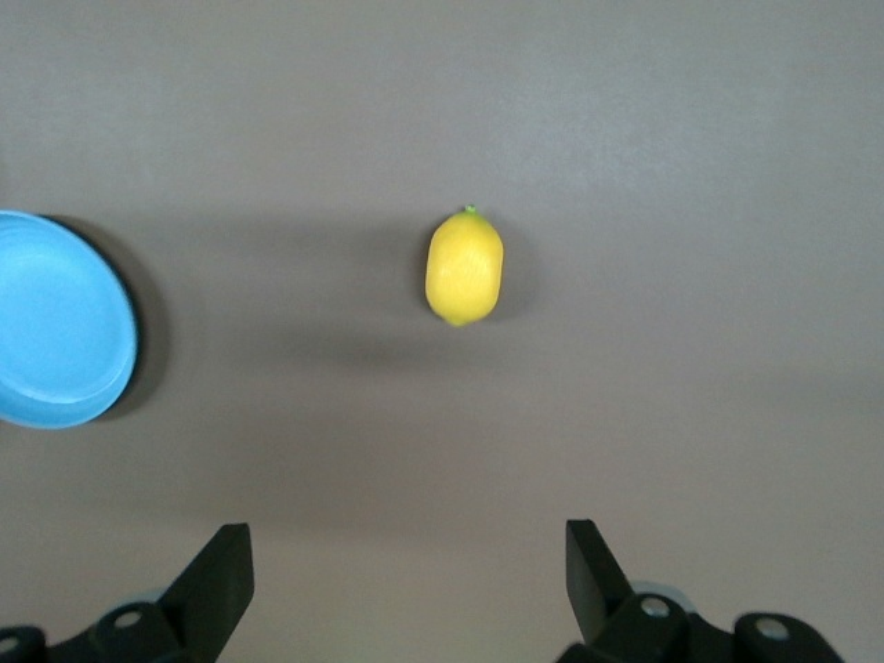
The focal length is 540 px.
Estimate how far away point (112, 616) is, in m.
0.102
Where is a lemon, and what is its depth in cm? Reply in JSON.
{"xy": [464, 261], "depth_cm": 38.6}
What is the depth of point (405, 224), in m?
0.441
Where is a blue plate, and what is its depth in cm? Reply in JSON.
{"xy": [69, 337], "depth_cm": 48.3}
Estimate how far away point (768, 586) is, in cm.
50.6
